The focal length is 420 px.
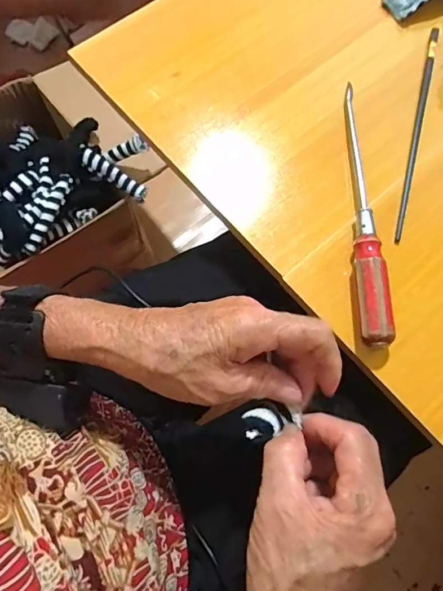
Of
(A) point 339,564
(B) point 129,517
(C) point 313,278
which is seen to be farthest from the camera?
(C) point 313,278

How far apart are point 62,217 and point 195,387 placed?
0.48m

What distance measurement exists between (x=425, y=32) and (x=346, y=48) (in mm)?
82

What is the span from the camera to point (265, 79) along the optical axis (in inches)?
15.64

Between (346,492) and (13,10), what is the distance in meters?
1.09

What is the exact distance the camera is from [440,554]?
0.72m

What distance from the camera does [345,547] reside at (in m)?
0.21

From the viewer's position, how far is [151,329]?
0.25 metres

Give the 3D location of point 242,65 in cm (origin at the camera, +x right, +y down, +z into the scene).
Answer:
(2.0, -21.9, 40.1)

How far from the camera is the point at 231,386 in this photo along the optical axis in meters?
0.25

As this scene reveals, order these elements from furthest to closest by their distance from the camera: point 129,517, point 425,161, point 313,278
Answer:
point 425,161 → point 313,278 → point 129,517

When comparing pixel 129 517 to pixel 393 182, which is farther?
pixel 393 182

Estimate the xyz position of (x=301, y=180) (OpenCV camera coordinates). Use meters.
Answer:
(0.069, -0.099, 0.362)

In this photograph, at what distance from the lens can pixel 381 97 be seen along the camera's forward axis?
1.298ft

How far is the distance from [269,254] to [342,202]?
79 millimetres

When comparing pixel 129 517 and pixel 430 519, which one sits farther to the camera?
pixel 430 519

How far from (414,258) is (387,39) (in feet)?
0.78

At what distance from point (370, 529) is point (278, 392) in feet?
0.28

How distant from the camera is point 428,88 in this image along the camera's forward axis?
396 mm

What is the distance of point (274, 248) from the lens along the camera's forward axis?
0.34 metres

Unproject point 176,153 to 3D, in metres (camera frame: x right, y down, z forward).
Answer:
(-0.040, -0.126, 0.374)

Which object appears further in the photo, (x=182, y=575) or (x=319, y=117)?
(x=319, y=117)

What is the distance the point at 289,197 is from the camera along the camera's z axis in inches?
14.07
